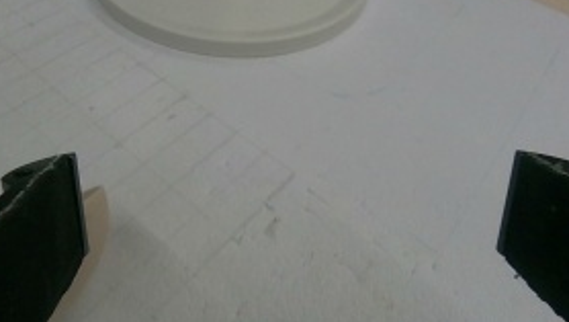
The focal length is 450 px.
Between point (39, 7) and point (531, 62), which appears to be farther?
point (531, 62)

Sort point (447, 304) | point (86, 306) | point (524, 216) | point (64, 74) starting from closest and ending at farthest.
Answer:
point (524, 216) < point (86, 306) < point (447, 304) < point (64, 74)

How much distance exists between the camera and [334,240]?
0.667ft

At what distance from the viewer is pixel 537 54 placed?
1.026ft

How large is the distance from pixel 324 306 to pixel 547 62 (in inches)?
9.29

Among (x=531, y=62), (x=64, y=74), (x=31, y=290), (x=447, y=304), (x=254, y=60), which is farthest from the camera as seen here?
(x=531, y=62)

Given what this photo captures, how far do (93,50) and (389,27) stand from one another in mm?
196

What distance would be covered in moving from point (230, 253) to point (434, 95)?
0.160m

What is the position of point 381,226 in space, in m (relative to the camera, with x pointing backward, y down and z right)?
(-0.211, 0.030, 0.044)

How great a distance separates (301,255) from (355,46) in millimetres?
156

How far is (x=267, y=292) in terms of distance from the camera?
184 mm

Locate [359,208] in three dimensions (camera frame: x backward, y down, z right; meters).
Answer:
(-0.216, 0.022, 0.035)

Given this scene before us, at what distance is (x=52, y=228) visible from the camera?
0.252 ft

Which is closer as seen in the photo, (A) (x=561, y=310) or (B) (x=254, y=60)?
(A) (x=561, y=310)

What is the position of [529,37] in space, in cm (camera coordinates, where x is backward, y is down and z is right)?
(-32.4, -8.6, 17.0)

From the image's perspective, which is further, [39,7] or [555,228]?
[39,7]

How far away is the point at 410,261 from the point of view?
20.3 cm

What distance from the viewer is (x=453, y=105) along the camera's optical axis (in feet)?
0.886

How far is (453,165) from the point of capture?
0.792 ft

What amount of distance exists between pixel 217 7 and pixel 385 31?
0.115 metres

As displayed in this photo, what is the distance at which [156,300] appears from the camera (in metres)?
0.175

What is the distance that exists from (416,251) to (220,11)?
18.2cm

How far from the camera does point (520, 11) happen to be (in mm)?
345
